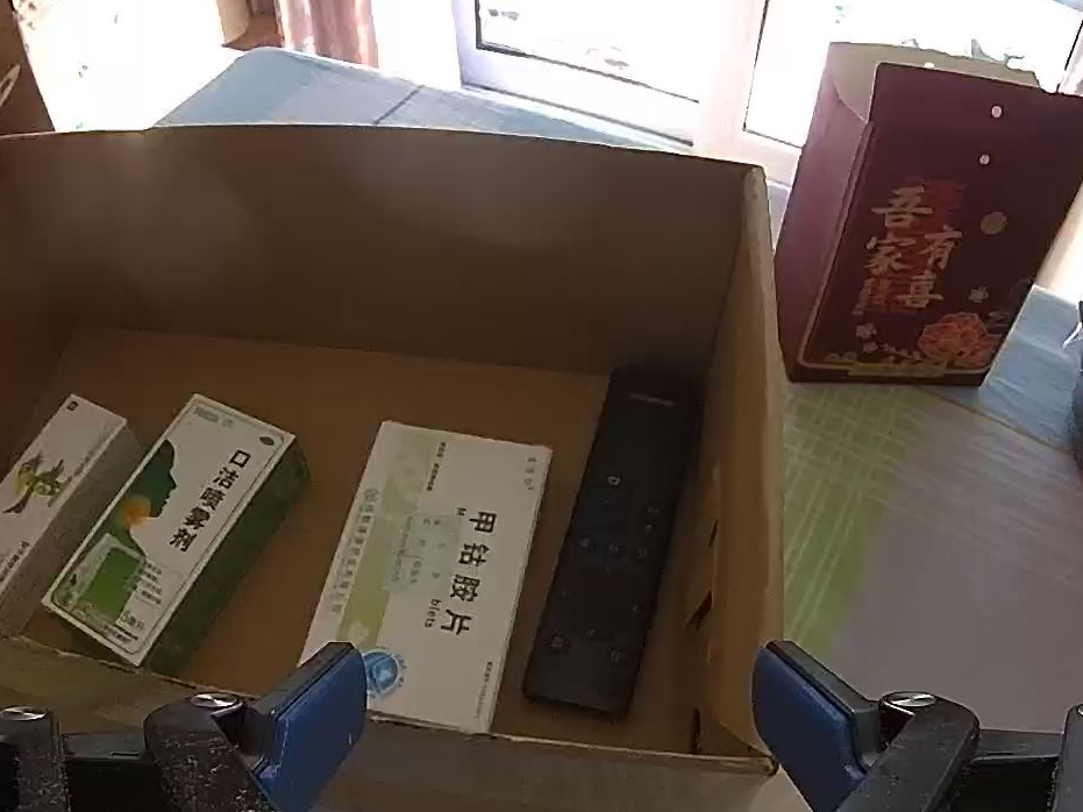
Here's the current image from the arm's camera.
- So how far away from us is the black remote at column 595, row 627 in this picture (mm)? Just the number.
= 316
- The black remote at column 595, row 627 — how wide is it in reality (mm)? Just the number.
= 39
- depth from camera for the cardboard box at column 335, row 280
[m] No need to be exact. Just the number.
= 0.37
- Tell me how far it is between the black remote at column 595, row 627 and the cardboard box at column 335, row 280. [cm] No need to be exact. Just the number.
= 19
